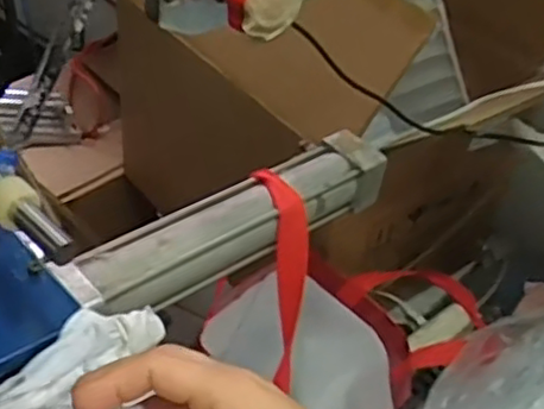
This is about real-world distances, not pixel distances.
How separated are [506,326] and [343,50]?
1.099ft

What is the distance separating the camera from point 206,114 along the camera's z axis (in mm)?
1097

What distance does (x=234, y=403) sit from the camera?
299mm

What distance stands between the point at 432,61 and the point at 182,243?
65.9 cm

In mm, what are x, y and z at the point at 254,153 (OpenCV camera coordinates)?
(-24, -69, 1062)

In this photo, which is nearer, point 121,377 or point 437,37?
point 121,377

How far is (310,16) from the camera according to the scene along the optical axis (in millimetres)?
858

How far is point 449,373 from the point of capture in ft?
2.382

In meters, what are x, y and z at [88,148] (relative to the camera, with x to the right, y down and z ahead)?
(-0.312, -0.096, 1.297)

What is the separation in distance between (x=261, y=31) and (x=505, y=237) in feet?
2.928

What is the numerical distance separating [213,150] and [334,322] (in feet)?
1.133

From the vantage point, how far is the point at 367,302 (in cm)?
85.8

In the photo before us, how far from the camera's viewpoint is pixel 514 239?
115.0cm

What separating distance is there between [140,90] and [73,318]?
770 mm

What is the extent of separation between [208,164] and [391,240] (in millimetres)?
323

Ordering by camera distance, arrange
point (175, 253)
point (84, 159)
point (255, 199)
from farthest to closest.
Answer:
point (84, 159) > point (255, 199) > point (175, 253)

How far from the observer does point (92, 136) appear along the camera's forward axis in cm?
134.9

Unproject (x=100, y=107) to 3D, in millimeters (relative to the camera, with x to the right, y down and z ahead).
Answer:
(-303, -171, 1351)

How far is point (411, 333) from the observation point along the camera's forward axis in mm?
889

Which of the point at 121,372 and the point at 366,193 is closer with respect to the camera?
the point at 121,372

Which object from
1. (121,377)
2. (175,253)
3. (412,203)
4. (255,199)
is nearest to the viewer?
(121,377)

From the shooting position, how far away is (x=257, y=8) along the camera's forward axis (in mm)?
344

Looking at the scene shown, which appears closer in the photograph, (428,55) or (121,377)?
(121,377)
